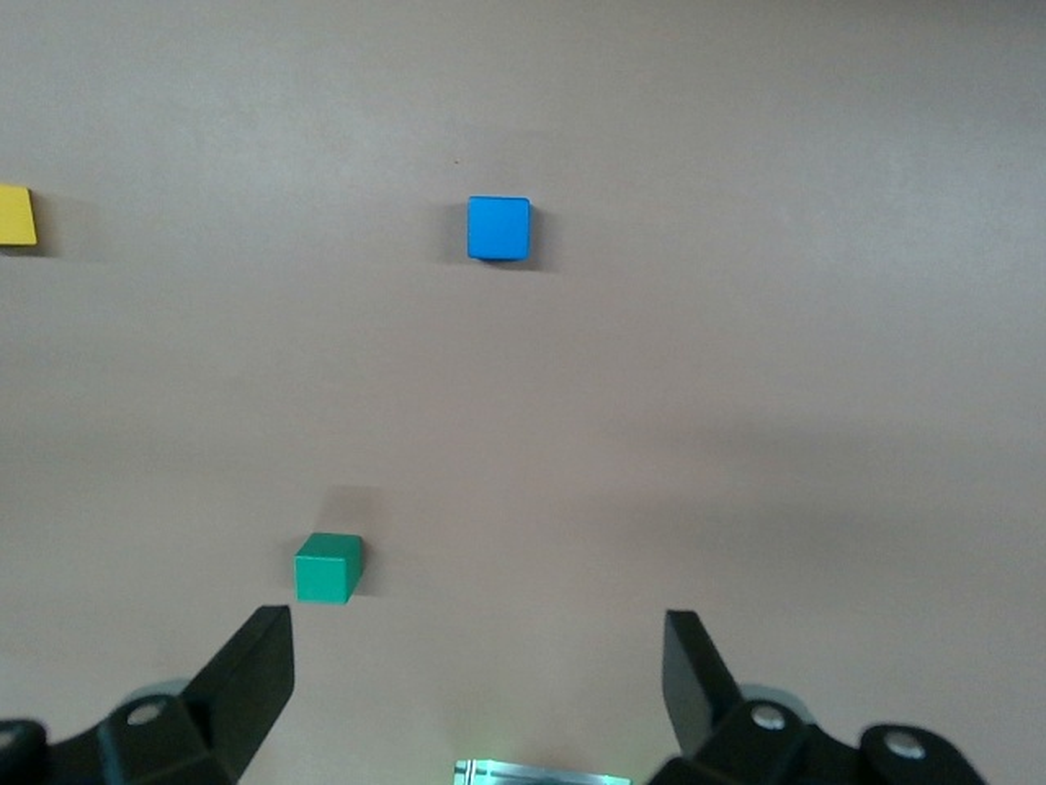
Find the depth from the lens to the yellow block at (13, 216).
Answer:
55.4 cm
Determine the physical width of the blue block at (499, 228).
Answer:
5.4 cm
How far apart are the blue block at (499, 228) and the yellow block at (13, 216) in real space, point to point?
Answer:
43.3 cm
